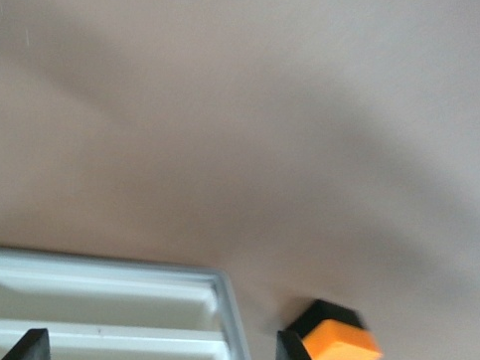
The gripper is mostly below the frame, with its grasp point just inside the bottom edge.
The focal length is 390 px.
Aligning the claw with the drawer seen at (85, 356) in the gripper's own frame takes 0.084 meters left and 0.095 meters down.
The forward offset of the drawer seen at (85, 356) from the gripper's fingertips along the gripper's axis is 0.186 meters.
